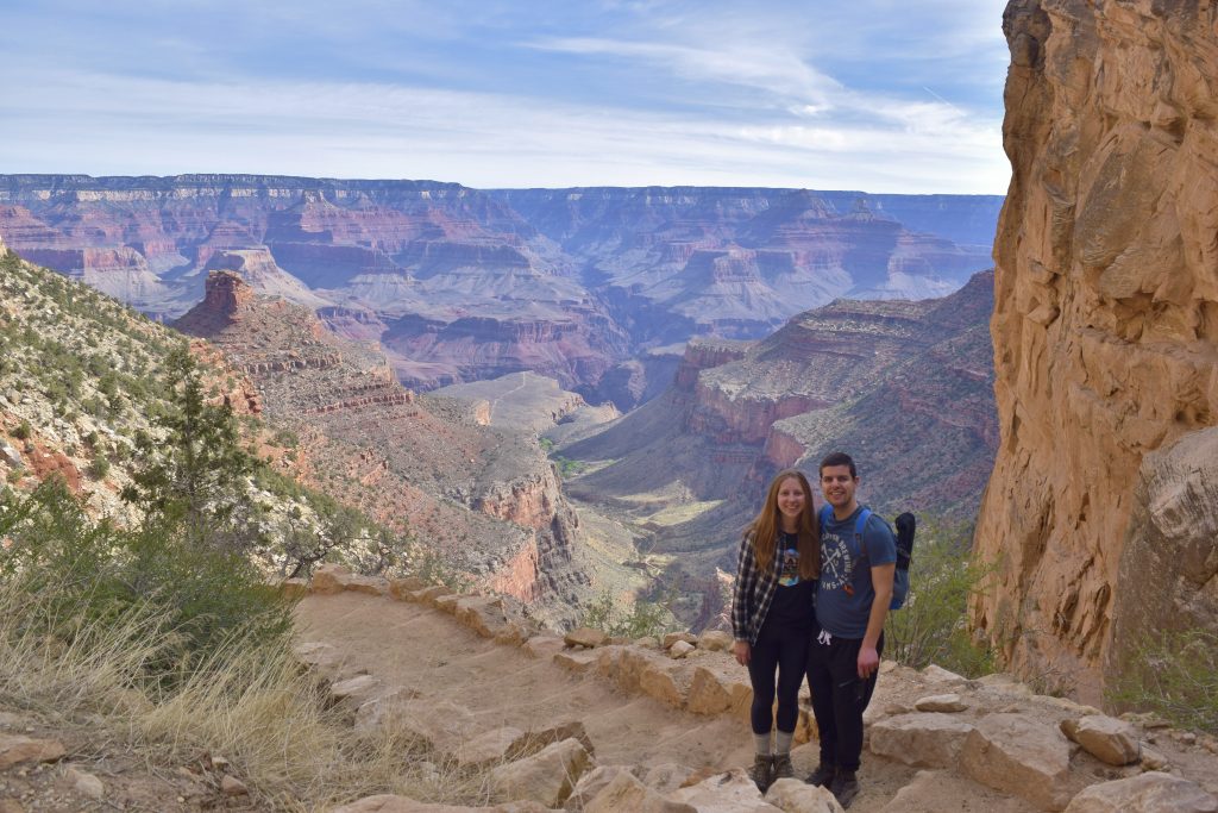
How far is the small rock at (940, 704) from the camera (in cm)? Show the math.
Edge pixels: (914, 705), (967, 705)
Real size ≈ 38.7 cm
Apparent size = 967 − 914 = 53 px
Focal length ≈ 860 px
Depth = focal length × real size / apparent size = 860 × 38.7 / 53 = 628.0 cm
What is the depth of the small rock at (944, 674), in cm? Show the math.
Edge pixels: (921, 674), (965, 678)
Real size ≈ 37.2 cm
Apparent size = √((965 − 921)² + (678 − 674)²) = 44 px
Depth = focal length × real size / apparent size = 860 × 37.2 / 44 = 727.1 cm
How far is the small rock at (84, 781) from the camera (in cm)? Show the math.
Edge pixels: (63, 773), (105, 792)
Real size ≈ 21.3 cm
Apparent size = √((105 − 63)² + (792 − 773)²) = 46 px
Depth = focal length × real size / apparent size = 860 × 21.3 / 46 = 398.2 cm
